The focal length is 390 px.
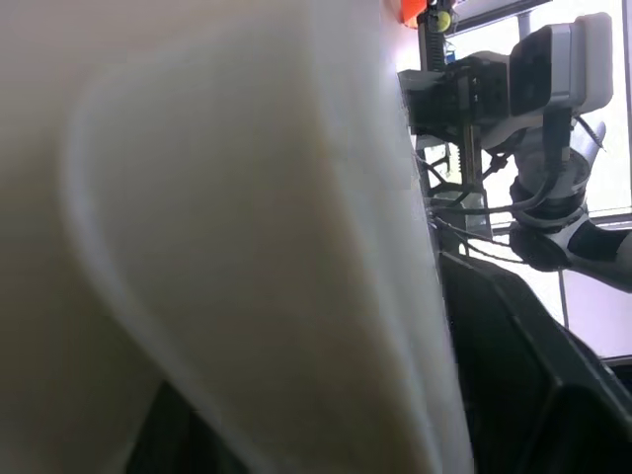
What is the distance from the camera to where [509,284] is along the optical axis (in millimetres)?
67

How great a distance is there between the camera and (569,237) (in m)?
0.368

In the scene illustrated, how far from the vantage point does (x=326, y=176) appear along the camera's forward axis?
0.240ft

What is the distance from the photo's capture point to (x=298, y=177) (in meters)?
0.073

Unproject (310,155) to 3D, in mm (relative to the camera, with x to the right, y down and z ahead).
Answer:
(-1, -16, 73)

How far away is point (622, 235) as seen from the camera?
0.345m

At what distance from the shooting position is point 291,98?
0.264 ft

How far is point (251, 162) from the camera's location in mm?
77

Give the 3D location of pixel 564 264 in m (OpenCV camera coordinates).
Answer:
(0.243, 0.025, 0.377)

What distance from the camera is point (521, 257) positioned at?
397mm

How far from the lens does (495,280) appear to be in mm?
69
